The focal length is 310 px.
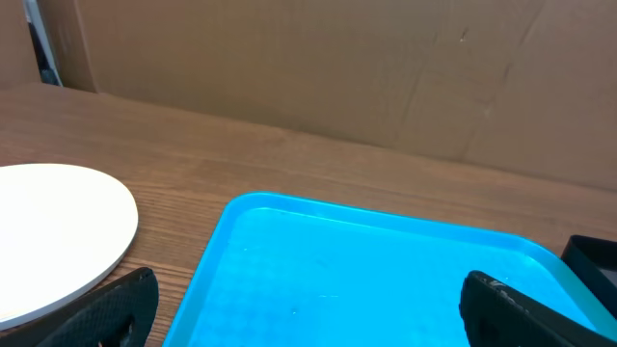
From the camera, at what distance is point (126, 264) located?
28.1 cm

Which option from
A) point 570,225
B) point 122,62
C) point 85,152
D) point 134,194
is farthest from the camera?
point 122,62

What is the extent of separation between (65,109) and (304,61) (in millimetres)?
409

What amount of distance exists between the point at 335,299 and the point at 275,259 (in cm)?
7.1

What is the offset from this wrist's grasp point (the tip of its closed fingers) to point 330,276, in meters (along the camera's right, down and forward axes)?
(0.021, 0.067, 0.216)

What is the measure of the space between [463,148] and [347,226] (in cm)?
36.5

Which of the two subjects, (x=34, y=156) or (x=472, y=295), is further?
(x=34, y=156)

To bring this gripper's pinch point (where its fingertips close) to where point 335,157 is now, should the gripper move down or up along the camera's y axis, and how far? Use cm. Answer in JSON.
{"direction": "up", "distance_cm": 6.3}

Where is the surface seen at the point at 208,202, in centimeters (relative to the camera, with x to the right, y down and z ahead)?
(-12.3, 3.4, 37.8)

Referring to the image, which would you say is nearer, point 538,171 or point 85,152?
point 85,152

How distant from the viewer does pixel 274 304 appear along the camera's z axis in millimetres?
272

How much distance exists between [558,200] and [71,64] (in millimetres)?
990

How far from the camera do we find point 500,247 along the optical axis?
403 millimetres

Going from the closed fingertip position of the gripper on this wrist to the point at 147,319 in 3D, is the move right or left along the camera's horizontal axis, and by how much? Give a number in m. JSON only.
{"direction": "left", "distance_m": 0.047}

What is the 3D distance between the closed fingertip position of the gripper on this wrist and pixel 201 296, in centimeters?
20.0

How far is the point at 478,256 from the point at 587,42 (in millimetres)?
416

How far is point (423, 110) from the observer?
0.580 meters

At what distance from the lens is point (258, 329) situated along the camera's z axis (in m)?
0.250

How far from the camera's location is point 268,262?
311 millimetres

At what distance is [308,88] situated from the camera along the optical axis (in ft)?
1.905

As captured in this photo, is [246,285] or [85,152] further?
[85,152]

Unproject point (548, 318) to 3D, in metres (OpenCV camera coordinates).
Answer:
(0.050, 0.030, 0.065)

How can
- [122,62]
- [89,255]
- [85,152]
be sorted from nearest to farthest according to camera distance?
[89,255], [85,152], [122,62]

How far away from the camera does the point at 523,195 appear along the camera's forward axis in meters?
0.554

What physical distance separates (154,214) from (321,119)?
0.363 m

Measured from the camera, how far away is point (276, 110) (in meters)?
0.613

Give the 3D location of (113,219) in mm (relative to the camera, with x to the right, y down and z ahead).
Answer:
(-197, 45, 310)
